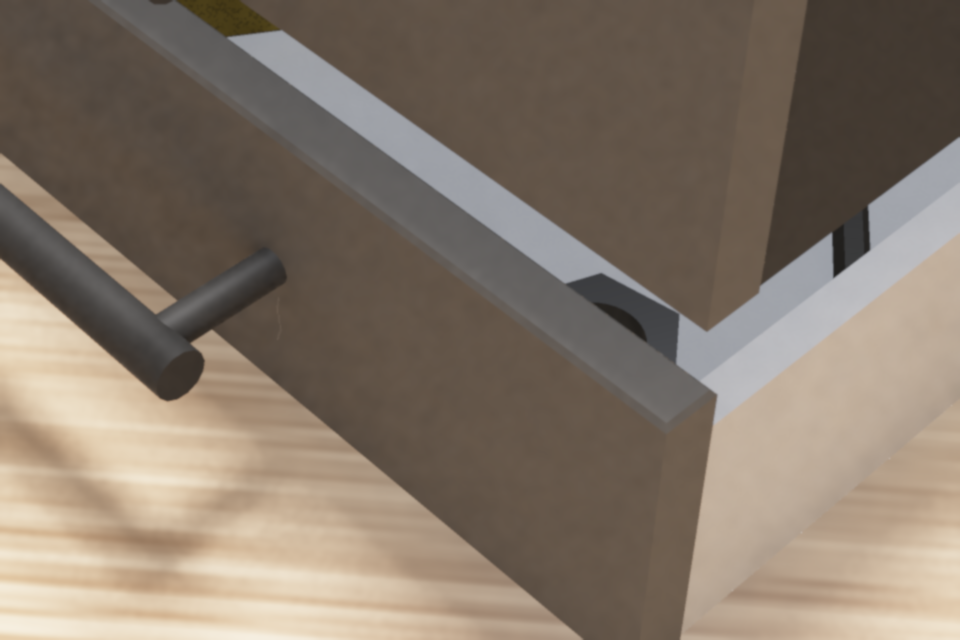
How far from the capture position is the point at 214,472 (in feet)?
1.41

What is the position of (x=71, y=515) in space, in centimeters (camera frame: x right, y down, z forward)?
(-8.1, 3.9, 42.0)

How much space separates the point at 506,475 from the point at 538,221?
9.7 cm

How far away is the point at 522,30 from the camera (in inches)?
12.40

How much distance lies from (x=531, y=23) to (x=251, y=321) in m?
0.13

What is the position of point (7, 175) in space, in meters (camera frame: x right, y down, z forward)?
(-0.108, -0.033, 0.488)

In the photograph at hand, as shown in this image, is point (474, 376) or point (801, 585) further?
point (801, 585)

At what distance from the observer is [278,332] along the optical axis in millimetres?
413

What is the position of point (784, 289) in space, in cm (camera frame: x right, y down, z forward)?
(6.4, -0.6, 44.5)

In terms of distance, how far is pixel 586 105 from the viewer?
0.31 metres

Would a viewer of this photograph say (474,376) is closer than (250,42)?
Yes

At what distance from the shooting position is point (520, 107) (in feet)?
1.07

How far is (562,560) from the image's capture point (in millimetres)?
375

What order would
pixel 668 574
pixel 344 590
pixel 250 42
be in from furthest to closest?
pixel 250 42 > pixel 344 590 > pixel 668 574

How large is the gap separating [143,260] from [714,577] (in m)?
0.14

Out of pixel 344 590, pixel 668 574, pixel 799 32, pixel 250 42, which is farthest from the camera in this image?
pixel 250 42

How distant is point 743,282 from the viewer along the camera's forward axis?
1.047 feet

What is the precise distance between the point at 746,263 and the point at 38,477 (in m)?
0.17

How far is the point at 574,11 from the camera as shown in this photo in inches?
11.95

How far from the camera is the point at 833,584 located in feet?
1.35

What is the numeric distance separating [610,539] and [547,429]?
0.02m

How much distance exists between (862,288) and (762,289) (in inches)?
3.03
